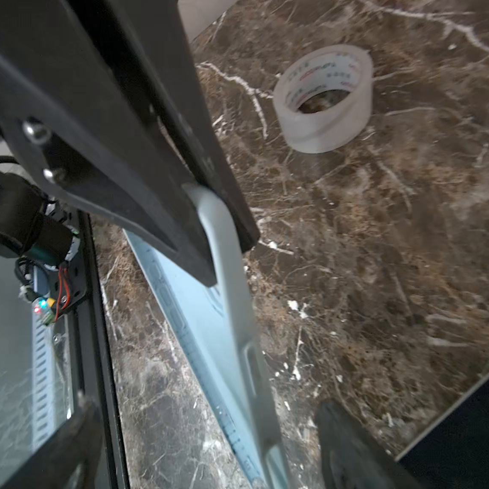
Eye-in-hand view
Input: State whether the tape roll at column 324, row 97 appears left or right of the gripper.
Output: Right
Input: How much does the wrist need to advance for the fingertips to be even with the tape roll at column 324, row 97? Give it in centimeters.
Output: 32.5 centimetres
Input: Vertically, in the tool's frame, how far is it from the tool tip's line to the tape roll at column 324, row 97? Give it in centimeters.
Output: Up by 9.2 centimetres
